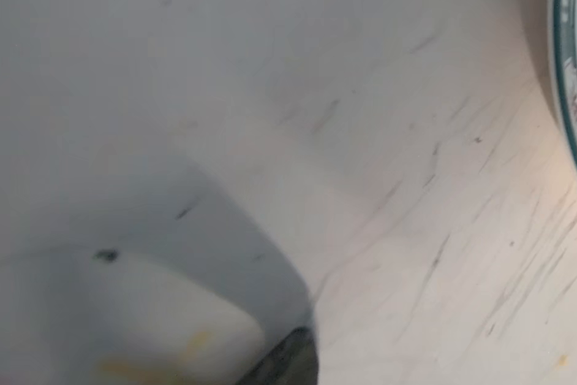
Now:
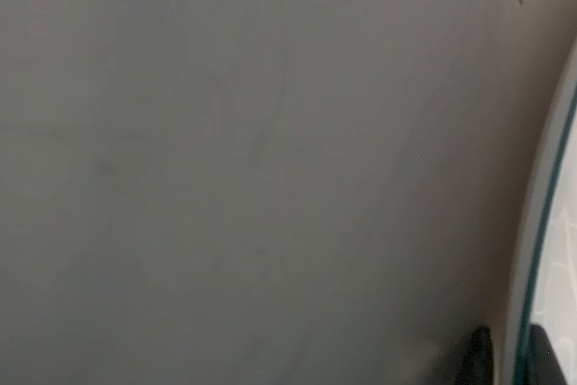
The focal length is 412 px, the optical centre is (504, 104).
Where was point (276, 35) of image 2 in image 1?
out of view
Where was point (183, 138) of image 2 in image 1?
out of view
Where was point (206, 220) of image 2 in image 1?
out of view
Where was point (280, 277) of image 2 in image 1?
out of view
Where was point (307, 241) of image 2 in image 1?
out of view
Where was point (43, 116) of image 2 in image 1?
out of view
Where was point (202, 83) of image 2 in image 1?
out of view
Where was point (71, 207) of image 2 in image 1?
out of view
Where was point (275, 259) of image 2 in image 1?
out of view
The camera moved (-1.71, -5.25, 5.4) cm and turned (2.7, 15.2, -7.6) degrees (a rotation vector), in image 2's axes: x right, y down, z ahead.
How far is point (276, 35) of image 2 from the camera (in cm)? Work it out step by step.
In image 1: out of view, so can't triangulate
Estimated depth ≈ 4.8 cm
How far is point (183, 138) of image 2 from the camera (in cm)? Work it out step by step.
In image 1: out of view, so can't triangulate
Estimated depth ≈ 4.2 cm
